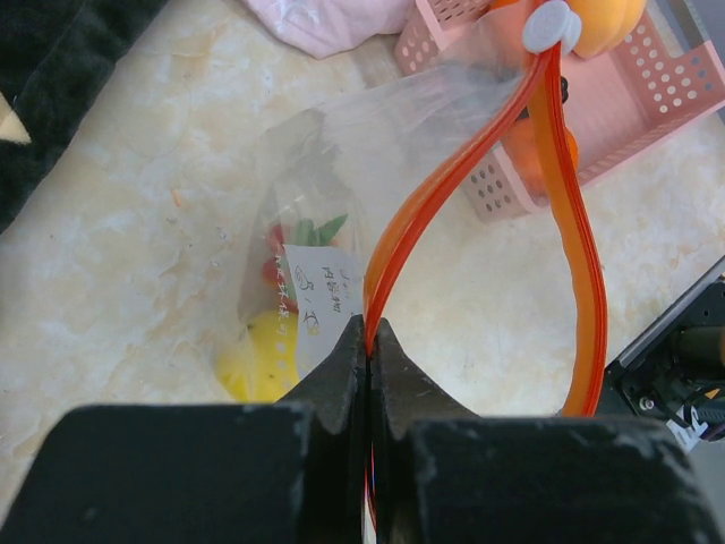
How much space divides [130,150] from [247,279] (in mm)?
135

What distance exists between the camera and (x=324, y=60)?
40.2 cm

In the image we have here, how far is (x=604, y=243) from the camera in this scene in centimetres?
47.6

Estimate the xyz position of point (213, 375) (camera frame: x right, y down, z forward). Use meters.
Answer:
(-0.121, 0.080, 0.344)

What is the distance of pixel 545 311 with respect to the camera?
17.42 inches

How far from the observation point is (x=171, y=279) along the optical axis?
13.51 inches

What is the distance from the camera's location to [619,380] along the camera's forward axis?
1.489 feet

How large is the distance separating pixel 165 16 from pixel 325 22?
0.435ft

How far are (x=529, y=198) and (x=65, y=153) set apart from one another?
1.180ft

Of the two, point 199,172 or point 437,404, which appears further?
point 199,172

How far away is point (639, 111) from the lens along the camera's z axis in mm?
510

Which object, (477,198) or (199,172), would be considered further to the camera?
(477,198)

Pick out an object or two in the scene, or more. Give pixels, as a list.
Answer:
- clear zip-top bag (340, 147)
- strawberry (272, 274)
- yellow lemon (266, 357)

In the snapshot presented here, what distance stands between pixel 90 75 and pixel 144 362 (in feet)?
0.667

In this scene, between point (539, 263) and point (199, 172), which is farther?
point (539, 263)

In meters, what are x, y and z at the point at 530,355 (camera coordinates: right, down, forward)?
(0.159, 0.081, 0.431)

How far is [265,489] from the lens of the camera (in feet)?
0.100

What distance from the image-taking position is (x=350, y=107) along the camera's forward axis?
401 millimetres
